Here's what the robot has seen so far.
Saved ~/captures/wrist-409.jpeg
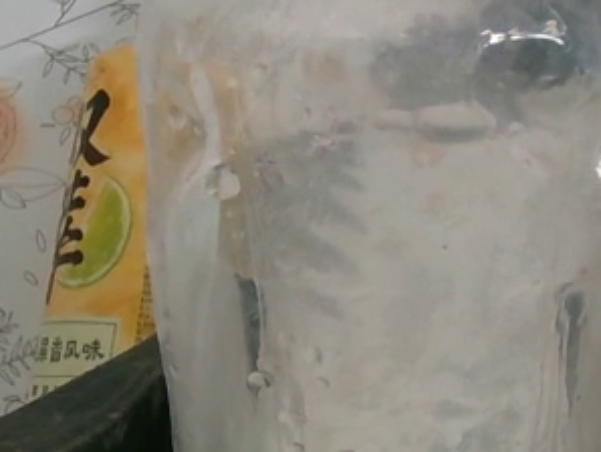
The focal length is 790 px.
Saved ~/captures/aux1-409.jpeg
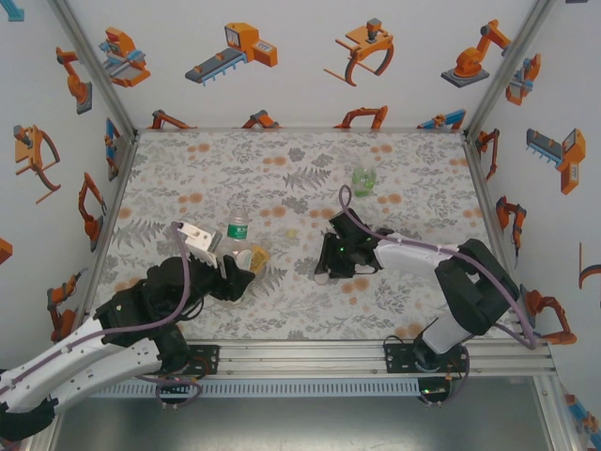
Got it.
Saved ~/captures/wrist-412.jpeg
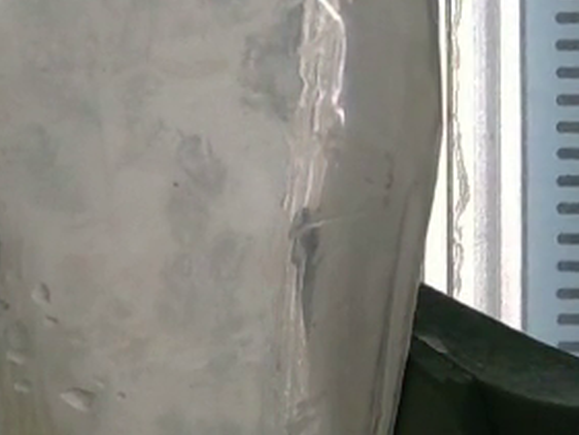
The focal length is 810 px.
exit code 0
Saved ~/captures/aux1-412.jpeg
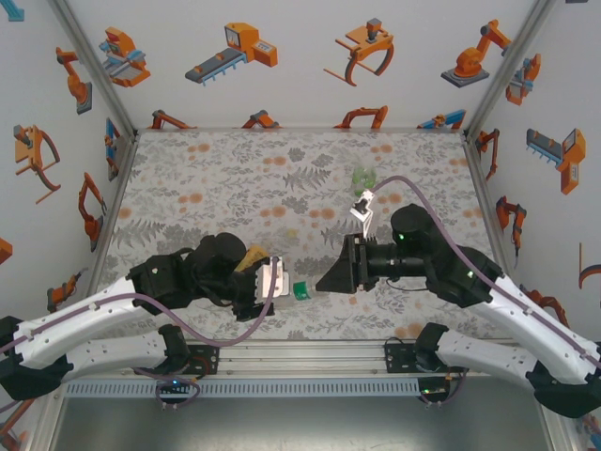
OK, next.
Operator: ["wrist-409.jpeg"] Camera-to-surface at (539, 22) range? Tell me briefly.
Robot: About 0.068 metres from the camera.
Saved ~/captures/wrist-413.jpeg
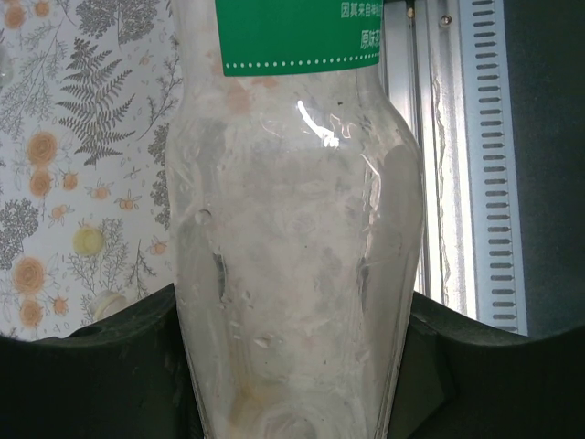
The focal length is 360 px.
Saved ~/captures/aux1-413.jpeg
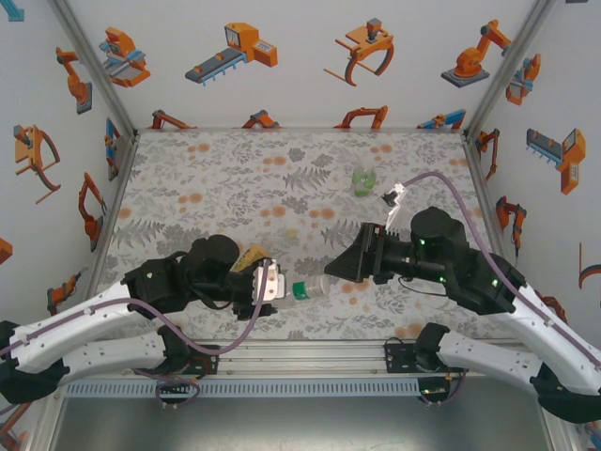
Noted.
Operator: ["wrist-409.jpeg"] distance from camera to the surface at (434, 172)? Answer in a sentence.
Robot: It's roughly 0.070 metres from the lens.
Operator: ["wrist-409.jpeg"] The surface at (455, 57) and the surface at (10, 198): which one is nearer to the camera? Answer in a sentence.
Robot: The nearer one is the surface at (455, 57).
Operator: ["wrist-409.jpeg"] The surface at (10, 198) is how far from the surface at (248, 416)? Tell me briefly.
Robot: Around 0.269 metres, point to point.
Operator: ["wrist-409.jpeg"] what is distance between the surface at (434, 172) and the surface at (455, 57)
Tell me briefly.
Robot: About 0.010 metres, straight-line.
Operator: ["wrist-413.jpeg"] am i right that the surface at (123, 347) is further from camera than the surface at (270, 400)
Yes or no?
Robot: No
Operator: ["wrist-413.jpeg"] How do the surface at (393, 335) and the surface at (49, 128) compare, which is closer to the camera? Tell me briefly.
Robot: Should be the surface at (393, 335).
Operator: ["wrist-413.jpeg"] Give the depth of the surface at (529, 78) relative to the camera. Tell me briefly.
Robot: 0.332 metres or so.
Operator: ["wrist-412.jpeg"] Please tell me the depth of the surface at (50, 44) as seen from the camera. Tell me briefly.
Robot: Depth: 0.070 metres.
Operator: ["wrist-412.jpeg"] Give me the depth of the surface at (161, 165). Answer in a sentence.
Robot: It's roughly 0.074 metres from the lens.
